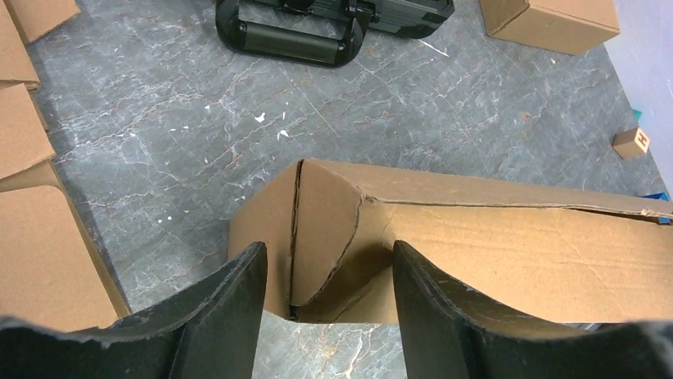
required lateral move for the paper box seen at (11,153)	Left
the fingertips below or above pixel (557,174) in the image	Below
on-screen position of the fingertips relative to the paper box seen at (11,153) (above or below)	Below
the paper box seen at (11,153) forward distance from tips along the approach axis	3.7 inches
